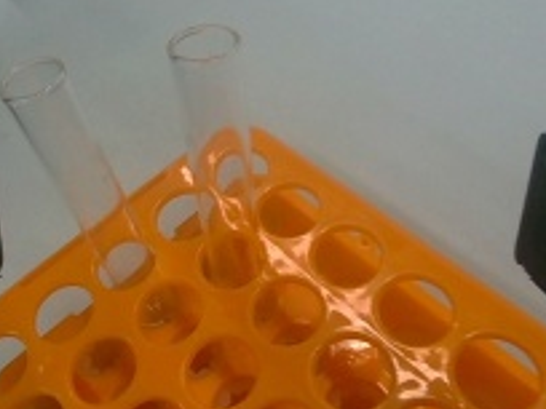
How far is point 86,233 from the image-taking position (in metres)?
0.155

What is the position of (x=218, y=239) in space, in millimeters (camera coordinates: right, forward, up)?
(-15, 159, -9)

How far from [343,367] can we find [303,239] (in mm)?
35

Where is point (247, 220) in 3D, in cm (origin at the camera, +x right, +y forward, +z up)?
(-0.7, 15.6, -0.4)

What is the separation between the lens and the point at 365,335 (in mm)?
147

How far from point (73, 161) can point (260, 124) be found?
13.4 centimetres

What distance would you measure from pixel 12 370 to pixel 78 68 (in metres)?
0.189

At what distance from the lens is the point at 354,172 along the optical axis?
0.773 feet

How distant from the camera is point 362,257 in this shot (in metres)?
0.163

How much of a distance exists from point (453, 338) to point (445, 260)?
2.1 cm

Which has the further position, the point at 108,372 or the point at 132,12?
the point at 132,12

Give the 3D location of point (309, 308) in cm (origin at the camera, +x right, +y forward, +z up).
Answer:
(0.9, 15.5, -2.7)

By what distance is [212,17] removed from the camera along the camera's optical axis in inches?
12.13

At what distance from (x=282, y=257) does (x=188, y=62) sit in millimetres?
67

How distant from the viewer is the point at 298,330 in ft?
0.510

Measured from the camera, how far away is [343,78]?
0.877ft

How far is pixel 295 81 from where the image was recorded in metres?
0.271

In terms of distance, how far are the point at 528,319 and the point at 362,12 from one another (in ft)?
0.634

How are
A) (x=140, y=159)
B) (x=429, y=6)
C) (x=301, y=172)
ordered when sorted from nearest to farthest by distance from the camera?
(x=301, y=172) → (x=140, y=159) → (x=429, y=6)

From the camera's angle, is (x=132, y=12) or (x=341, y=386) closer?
(x=341, y=386)

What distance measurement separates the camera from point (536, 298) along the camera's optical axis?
0.647ft

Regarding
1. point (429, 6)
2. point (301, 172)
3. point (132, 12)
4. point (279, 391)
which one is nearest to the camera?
point (279, 391)

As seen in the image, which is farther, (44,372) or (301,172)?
(301,172)
